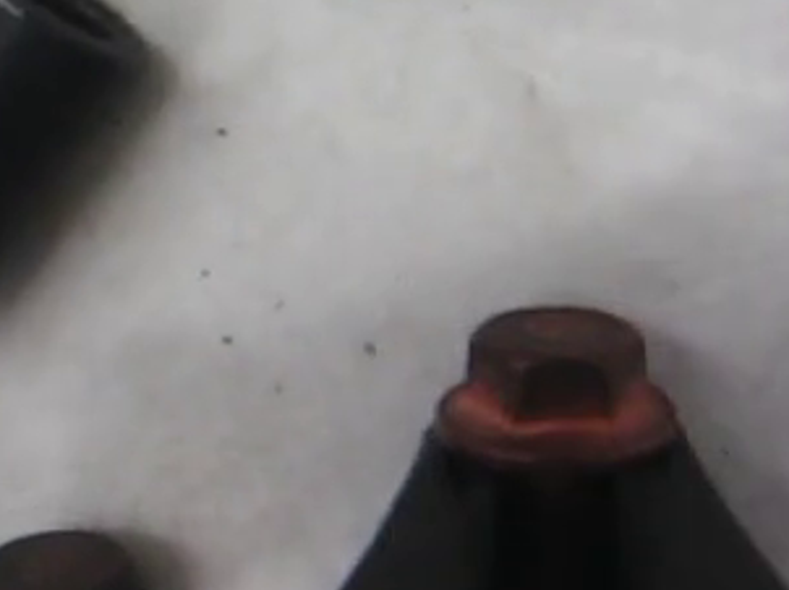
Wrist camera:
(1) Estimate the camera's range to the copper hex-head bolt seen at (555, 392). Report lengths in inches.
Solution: 4 in.
